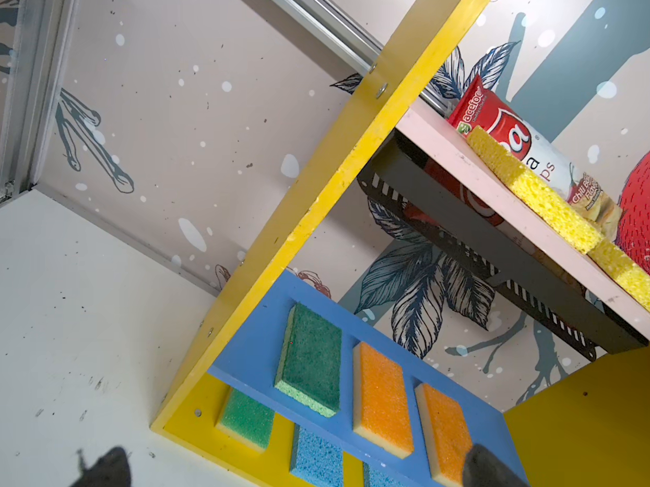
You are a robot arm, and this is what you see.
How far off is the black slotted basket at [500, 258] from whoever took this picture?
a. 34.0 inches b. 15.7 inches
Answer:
b. 15.7 inches
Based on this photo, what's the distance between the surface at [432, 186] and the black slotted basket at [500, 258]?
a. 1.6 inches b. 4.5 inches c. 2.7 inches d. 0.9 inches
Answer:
b. 4.5 inches
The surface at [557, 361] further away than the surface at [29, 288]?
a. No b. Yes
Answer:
b. Yes
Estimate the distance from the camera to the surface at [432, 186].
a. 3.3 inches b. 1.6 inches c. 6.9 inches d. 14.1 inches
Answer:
d. 14.1 inches
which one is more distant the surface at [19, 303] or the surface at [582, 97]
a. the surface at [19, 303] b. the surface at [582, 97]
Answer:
b. the surface at [582, 97]
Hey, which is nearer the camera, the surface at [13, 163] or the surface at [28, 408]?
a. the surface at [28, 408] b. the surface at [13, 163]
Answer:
a. the surface at [28, 408]
